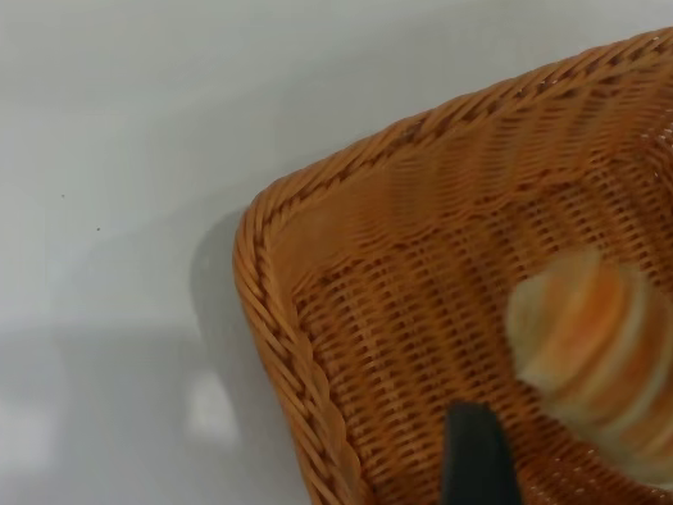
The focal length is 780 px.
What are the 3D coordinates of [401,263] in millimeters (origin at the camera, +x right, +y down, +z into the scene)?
(33, 5, 392)

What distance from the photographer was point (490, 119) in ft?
1.117

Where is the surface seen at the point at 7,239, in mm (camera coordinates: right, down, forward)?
(-148, -6, 357)

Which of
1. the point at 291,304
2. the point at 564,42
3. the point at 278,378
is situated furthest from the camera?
the point at 564,42

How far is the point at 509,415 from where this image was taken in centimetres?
39.2

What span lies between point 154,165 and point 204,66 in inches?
2.28

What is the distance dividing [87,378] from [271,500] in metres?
0.102

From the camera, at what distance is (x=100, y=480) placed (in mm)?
349

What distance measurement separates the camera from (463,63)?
1.430 feet

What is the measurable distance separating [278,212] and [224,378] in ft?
0.350

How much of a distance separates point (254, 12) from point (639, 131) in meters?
0.212

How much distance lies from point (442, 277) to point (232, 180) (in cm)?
11.6

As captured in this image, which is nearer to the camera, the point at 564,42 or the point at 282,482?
the point at 282,482

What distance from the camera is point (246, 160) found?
0.393 meters

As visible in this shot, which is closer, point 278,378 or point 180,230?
point 278,378

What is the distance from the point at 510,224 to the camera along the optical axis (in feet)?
1.358

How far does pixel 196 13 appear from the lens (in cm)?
40.0

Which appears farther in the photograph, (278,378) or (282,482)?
(282,482)

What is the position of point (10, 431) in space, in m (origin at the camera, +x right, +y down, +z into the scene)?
(-0.142, 0.078, 0.343)

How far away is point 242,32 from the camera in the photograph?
0.405 meters

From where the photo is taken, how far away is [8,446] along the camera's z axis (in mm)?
342

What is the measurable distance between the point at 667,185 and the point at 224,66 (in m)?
0.248

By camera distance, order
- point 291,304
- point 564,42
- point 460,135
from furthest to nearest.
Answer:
1. point 564,42
2. point 291,304
3. point 460,135
